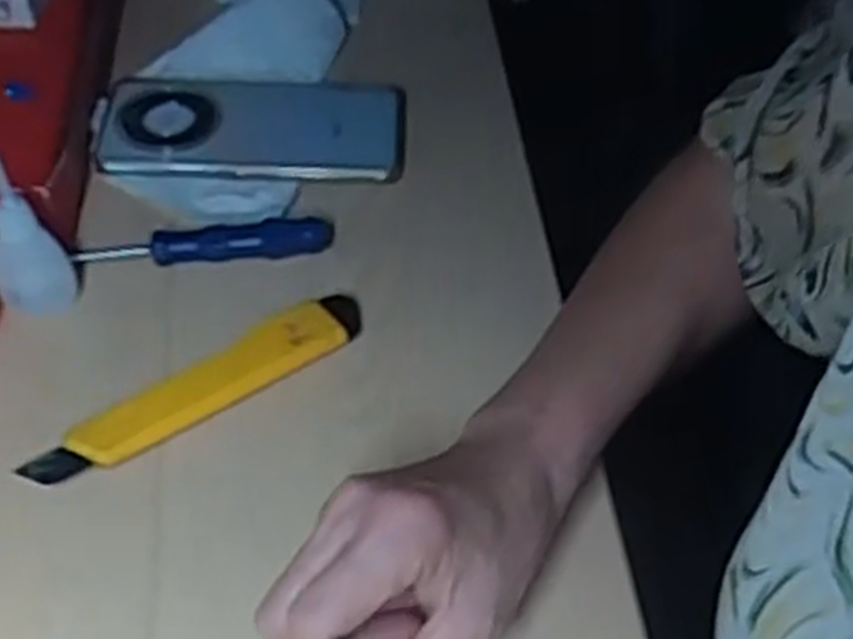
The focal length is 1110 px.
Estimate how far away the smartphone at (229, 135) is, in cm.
63.3
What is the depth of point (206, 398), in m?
0.504
